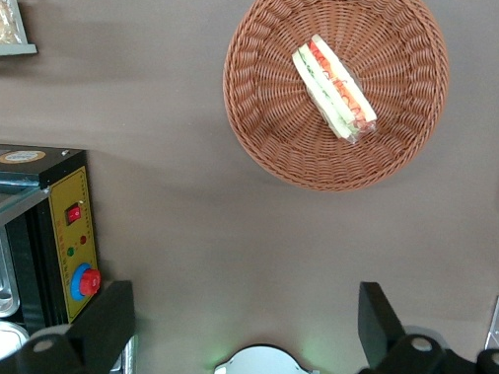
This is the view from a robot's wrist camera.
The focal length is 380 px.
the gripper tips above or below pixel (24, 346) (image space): above
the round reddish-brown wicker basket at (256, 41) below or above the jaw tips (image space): above
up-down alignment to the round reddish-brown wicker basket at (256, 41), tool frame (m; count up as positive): 0.157
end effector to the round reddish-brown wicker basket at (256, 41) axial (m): 0.386
